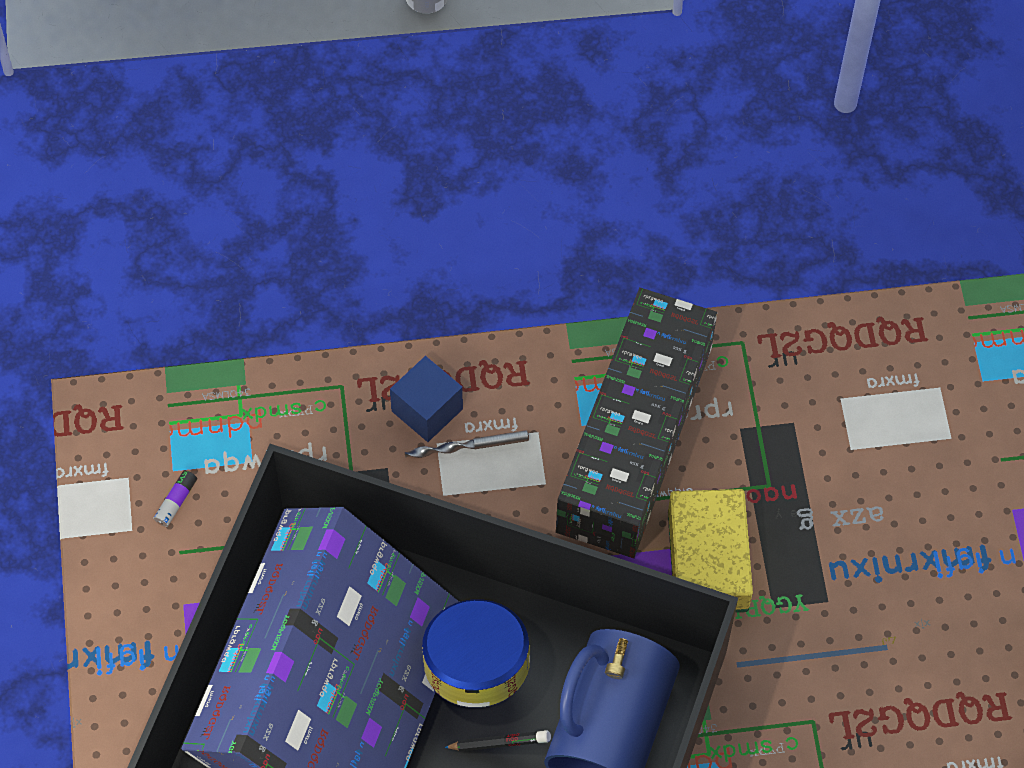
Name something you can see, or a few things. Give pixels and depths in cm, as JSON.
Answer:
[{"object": "battery", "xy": [175, 498], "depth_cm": 230.4}]

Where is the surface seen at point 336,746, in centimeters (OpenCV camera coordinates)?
(-13.6, 28.2, 211.1)

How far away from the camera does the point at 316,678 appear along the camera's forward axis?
209.9 cm

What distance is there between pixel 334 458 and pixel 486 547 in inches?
7.27

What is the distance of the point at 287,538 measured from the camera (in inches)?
84.67

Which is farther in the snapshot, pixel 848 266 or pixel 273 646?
pixel 848 266

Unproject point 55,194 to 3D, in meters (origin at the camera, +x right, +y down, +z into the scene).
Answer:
(-0.542, -0.225, 3.226)

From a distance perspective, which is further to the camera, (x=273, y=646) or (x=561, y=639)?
(x=561, y=639)

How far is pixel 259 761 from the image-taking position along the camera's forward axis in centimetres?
205.2

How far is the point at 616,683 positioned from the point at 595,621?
0.114 m

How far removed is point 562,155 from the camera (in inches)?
128.18

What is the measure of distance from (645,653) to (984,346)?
0.452m

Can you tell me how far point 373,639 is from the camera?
2146 millimetres

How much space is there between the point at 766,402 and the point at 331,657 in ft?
1.587

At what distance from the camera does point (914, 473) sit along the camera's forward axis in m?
2.336

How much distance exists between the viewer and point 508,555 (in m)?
2.228

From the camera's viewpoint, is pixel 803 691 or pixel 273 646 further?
pixel 803 691

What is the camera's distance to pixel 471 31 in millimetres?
3335
